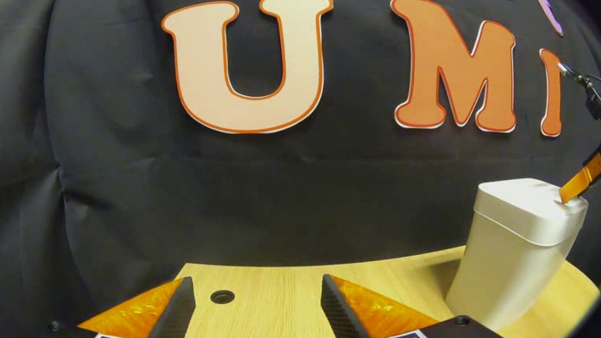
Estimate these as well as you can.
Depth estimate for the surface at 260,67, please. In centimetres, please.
39.3 cm.
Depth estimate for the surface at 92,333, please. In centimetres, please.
4.8 cm.
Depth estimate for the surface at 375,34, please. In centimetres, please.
36.8 cm.
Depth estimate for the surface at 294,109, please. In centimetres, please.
41.2 cm.
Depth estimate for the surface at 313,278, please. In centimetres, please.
57.1 cm.
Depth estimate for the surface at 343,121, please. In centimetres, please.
42.4 cm.
